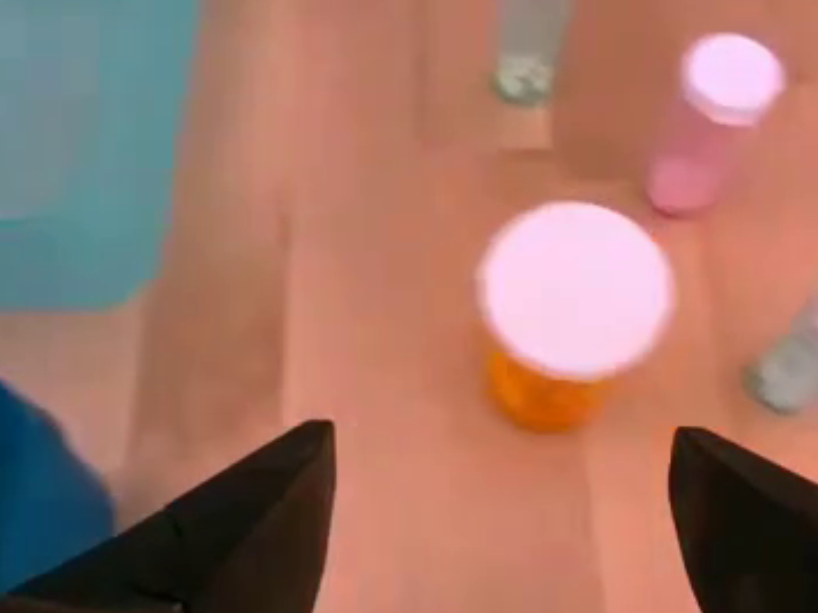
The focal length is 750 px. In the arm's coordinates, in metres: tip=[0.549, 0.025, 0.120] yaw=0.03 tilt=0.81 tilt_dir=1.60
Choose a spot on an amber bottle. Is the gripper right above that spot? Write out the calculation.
Amber bottle: at (572, 323)
Where the gripper would land: (477, 581)
Gap right in the picture ~ 0.021 m
Gap up in the picture ~ 0.049 m
Picture right, in the arm's axes = (cos(yaw), sin(yaw)) = (cos(0.03), sin(0.03)) = (1.000, 0.030)
Picture up, in the arm's axes = (-sin(yaw), cos(yaw)) = (-0.030, 1.000)
Move = gap right * picture right + gap up * picture up = 0.021 * (1.000, 0.030) + 0.049 * (-0.030, 1.000) = (0.020, 0.050) m
New position = tip + move = (0.549, 0.025) + (0.020, 0.050) = (0.569, 0.075) m
Distance to move = sqrt(0.020**2 + 0.050**2) = 0.054 m
Lined up (within 0.02 m)? 0.054 >= 0.02, so no
